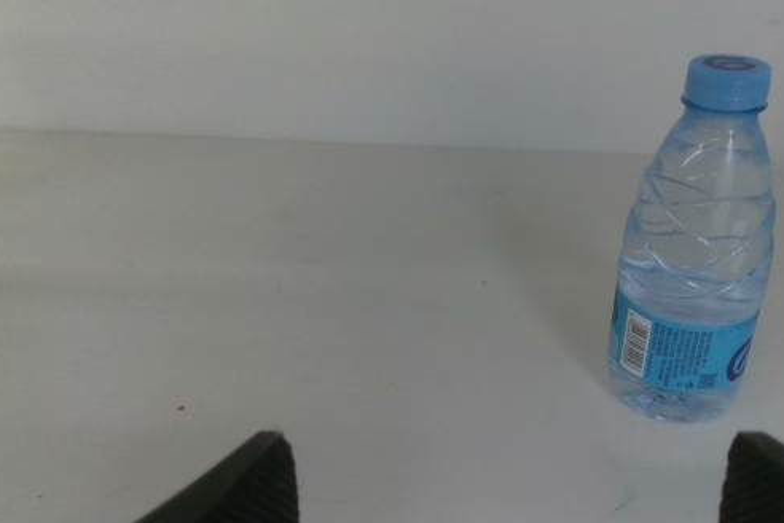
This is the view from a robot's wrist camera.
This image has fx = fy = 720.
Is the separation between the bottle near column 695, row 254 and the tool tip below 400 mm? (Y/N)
Y
